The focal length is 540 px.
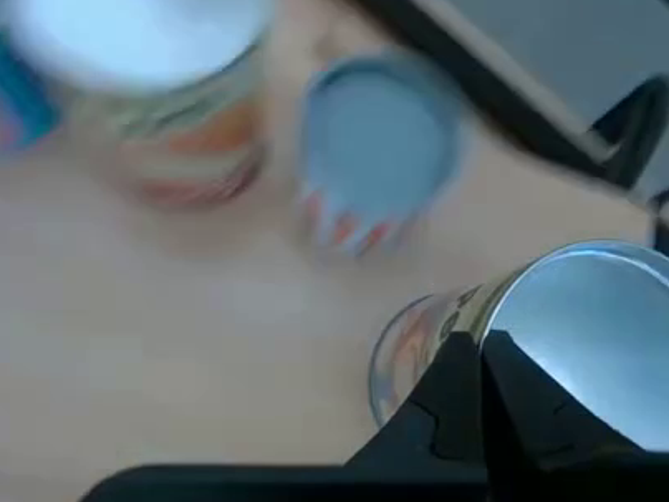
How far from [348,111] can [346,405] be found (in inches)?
4.89

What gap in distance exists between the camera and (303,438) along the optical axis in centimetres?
23.0

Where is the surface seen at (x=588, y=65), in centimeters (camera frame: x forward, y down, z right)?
(124.4, -45.3, 61.7)

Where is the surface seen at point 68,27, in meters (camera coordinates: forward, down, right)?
(0.168, -0.064, -0.075)

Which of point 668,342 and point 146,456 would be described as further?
point 146,456

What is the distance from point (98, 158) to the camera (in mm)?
257

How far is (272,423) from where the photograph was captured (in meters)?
0.230

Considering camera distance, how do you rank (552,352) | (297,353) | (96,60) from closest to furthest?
(552,352)
(96,60)
(297,353)

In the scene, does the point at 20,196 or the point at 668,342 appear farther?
the point at 20,196

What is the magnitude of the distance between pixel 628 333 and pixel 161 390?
0.594ft

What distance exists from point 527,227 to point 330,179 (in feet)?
0.418

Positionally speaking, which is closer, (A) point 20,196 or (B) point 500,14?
(A) point 20,196

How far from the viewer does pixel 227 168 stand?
0.730 feet

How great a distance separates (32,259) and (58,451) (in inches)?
3.09

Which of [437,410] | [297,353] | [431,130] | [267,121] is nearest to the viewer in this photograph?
[437,410]

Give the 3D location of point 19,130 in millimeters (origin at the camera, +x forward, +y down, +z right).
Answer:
(228, -47, -121)

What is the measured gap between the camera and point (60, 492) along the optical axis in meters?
0.214

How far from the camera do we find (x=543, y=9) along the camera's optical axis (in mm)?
1274

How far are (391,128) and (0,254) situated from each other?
0.168 metres

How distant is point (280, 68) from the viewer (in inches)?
13.40

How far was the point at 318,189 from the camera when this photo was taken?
0.203 meters

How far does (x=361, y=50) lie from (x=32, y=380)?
0.836 feet

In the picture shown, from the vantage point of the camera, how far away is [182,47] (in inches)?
6.67
